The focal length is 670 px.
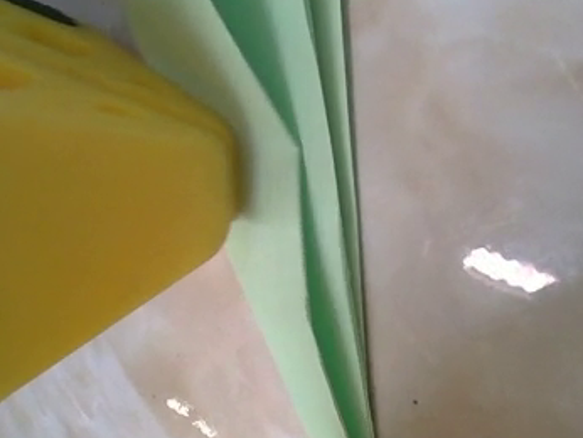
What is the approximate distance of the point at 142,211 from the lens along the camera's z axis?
7.5cm

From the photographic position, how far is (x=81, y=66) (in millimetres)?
88

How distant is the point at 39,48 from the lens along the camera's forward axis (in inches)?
3.43

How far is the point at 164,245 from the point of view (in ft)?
0.26

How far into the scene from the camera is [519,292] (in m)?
0.06

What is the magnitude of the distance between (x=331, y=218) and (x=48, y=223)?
0.103 feet

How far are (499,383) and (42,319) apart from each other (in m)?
0.05

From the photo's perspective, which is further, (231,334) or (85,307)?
(231,334)

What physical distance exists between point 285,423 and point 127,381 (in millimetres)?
54

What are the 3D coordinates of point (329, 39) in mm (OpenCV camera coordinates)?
(4, -20, 75)

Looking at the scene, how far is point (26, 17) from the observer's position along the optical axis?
9.6 centimetres

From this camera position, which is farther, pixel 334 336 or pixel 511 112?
pixel 334 336

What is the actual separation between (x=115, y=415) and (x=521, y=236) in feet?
0.39

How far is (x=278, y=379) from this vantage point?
100mm

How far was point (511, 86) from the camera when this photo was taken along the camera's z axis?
6.0cm

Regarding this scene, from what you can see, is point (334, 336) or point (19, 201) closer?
point (19, 201)

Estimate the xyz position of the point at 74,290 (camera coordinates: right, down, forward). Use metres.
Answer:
(-0.022, 0.008, 0.071)

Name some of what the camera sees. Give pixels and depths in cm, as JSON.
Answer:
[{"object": "paper", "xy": [302, 231], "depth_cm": 8.5}]
